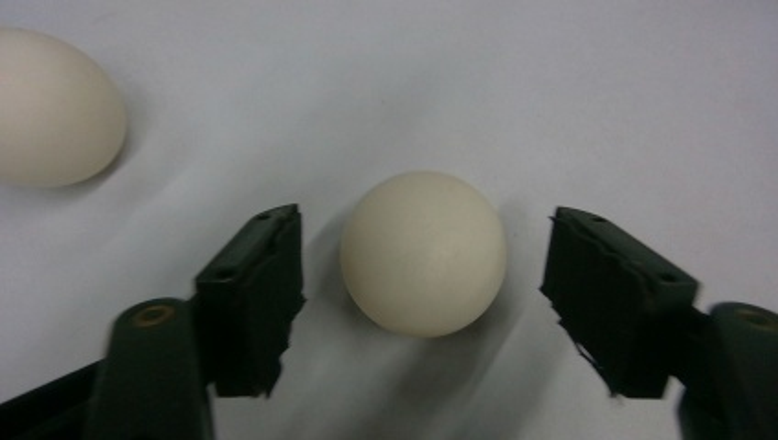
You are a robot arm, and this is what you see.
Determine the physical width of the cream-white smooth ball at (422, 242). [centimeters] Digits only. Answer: 3.8
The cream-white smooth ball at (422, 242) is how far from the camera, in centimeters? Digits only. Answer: 8.2
